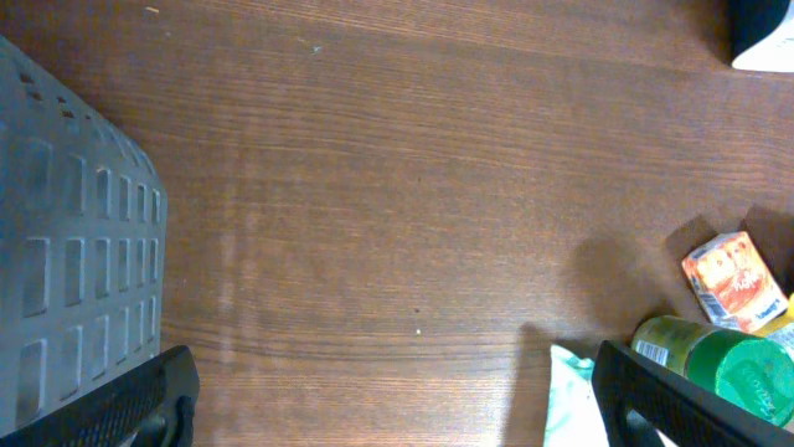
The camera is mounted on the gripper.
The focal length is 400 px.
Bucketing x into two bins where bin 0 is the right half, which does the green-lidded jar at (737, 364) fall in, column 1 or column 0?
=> column 0
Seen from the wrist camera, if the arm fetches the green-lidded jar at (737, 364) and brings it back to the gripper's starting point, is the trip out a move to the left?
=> no
